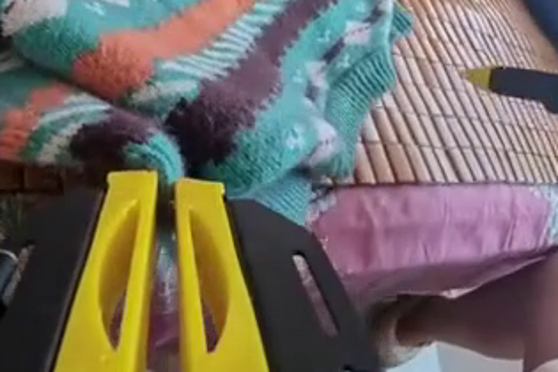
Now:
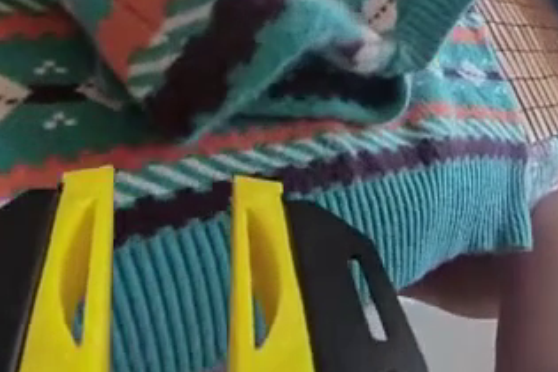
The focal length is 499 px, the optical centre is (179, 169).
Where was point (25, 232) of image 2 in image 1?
moved
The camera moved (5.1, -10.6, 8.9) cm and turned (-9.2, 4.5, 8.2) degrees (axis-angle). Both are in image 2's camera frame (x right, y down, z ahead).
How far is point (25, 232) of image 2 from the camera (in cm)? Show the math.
Same point in image 1: it moved, so can't triangulate
Estimated depth ≈ 9.7 cm
